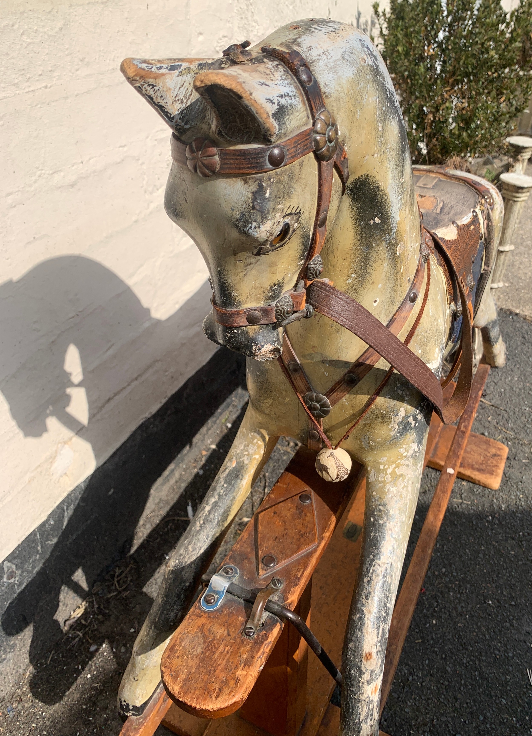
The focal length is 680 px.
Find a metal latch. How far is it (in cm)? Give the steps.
Pixel: (218, 587)
Opposite edges: (203, 609), (233, 564)
Span in the image = √((233 - 203)² + (609 - 564)²) = 54 px
Actual span ≈ 5.4 cm
Distance = focal length · actual span / span in the image = 680 · 5.4 / 54 = 68.0 cm
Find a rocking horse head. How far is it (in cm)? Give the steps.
Pixel: (268, 163)
Opposite edges: (233, 349), (301, 22)
Span in the image = √((301 - 233)² + (349 - 22)²) = 334 px
Actual span ≈ 26.1 cm
Distance = focal length · actual span / span in the image = 680 · 26.1 / 334 = 53.1 cm
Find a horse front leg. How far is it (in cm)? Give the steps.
Pixel: (193, 560)
Opposite edges: (120, 712), (259, 421)
Span in the image = √((259 - 120)² + (712 - 421)²) = 322 px
Actual span ≈ 35.6 cm
Distance = focal length · actual span / span in the image = 680 · 35.6 / 322 = 75.2 cm
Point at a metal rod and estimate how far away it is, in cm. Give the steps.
Pixel: (290, 619)
Opposite edges: (205, 575), (340, 673)
Span in the image = √((340 - 205)² + (673 - 575)²) = 167 px
Actual span ≈ 16.6 cm
Distance = focal length · actual span / span in the image = 680 · 16.6 / 167 = 67.6 cm
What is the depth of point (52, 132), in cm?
85.6
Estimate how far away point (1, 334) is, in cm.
86.3
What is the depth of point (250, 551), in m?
0.72
